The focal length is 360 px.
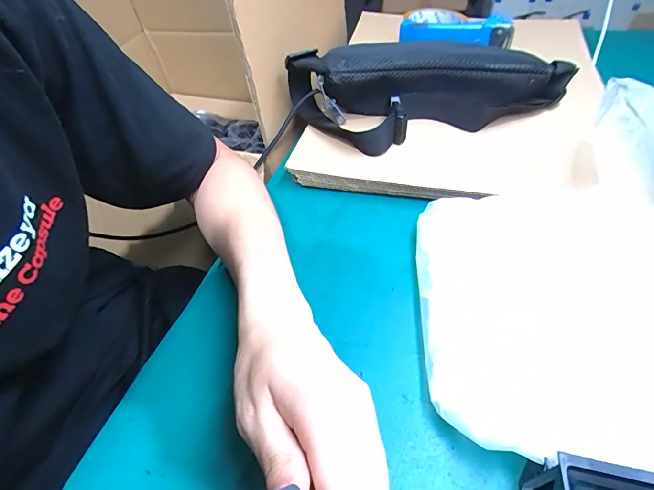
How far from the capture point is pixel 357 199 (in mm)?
425

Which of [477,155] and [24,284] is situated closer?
[24,284]

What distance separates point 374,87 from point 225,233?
0.273 metres

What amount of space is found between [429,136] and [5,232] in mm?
446

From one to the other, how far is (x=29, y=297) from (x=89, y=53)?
0.571 ft

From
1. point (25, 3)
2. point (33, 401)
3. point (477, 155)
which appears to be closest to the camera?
point (25, 3)

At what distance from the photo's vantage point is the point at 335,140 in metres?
0.462

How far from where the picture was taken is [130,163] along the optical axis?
309mm

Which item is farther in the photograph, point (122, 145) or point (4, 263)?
point (122, 145)

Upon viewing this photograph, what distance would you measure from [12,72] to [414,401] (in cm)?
34.2

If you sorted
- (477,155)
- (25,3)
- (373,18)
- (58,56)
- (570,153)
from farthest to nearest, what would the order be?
(373,18), (477,155), (570,153), (58,56), (25,3)

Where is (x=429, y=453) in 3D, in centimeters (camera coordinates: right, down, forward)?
(7.1, 14.4, 25.2)

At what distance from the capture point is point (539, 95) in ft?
1.534

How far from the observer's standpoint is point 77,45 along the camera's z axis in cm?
24.9

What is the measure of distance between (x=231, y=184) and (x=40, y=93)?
0.496 feet

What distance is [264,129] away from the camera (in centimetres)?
45.0

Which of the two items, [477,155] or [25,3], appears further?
[477,155]

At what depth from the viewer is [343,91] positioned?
17.77 inches

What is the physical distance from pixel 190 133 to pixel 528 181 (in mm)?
397

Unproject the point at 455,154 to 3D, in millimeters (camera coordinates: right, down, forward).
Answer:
(171, -120, 484)

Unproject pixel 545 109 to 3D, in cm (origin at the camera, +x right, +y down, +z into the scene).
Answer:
(27.9, -17.4, 46.7)

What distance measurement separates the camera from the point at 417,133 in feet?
1.609

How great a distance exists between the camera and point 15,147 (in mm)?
230
